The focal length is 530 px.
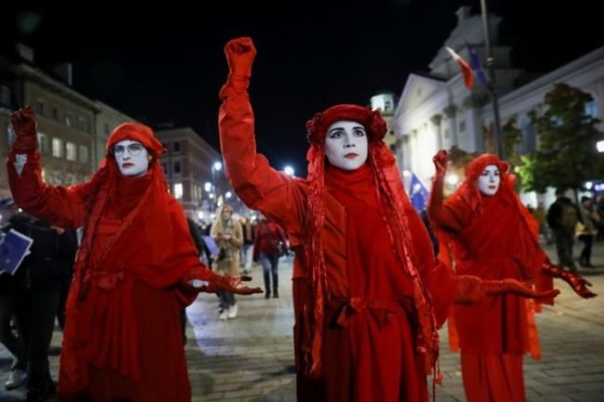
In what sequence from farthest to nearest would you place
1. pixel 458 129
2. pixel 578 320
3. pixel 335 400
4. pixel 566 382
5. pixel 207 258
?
pixel 458 129 > pixel 207 258 > pixel 578 320 > pixel 566 382 > pixel 335 400

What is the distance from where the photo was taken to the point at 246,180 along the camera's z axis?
2342 millimetres

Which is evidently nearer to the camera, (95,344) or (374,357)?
(374,357)

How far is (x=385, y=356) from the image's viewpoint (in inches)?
93.9

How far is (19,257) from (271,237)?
21.9 ft

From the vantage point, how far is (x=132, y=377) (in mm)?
3049

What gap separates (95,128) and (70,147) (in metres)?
4.88

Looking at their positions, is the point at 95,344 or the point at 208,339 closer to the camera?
the point at 95,344

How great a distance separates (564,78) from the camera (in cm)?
2922

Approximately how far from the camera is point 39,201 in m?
3.24

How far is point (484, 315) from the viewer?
157 inches

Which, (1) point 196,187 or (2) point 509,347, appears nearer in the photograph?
(2) point 509,347

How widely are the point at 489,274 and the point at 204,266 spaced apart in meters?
2.18

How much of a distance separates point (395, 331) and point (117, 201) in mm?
1987

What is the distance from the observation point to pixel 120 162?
344cm

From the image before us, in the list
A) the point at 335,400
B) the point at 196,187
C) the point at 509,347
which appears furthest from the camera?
the point at 196,187

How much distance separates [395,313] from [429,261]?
37cm

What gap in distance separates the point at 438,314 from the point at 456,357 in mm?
3491

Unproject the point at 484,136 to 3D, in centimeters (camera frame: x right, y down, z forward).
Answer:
(1360, -484, 3969)

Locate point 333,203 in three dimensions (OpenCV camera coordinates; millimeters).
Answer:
(151, 13, 2580)

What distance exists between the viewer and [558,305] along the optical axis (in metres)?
8.51

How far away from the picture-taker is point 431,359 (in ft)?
8.20

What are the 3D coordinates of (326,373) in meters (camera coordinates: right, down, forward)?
(0.11, 0.79, 2.44)
